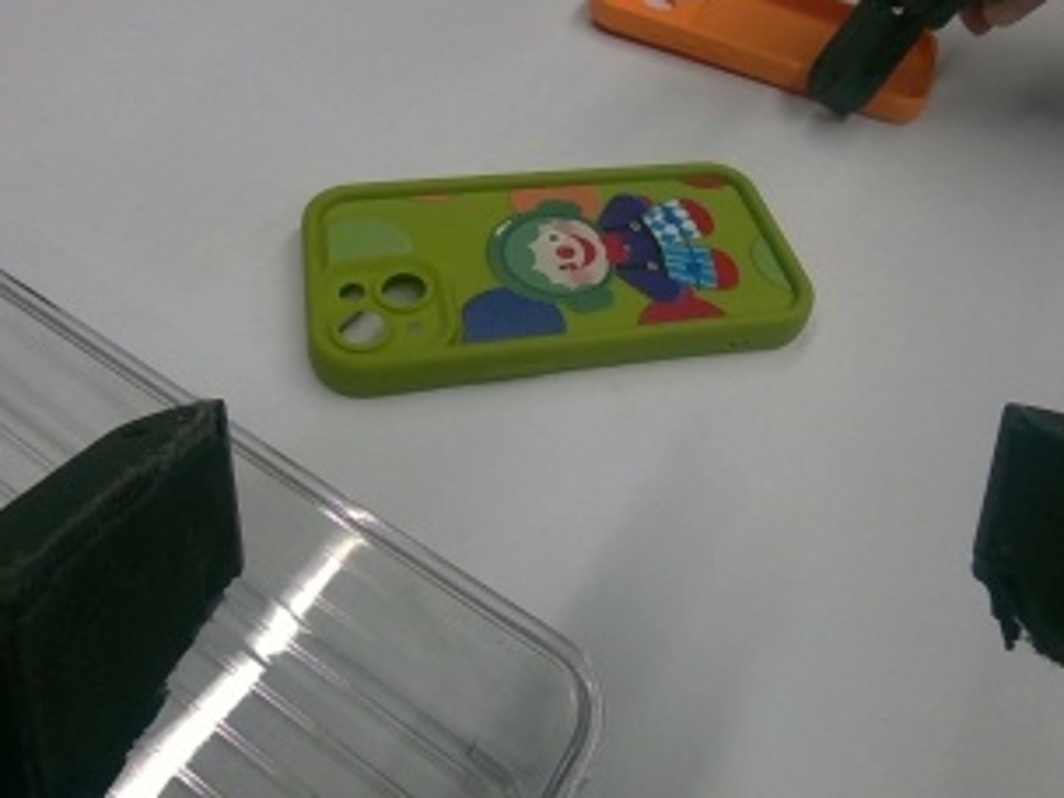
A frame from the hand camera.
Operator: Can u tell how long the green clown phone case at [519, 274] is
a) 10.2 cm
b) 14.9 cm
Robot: b
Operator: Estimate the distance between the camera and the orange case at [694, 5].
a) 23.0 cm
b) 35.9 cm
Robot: b
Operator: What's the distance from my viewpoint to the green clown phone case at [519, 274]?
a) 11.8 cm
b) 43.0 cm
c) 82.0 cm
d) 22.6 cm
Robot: d
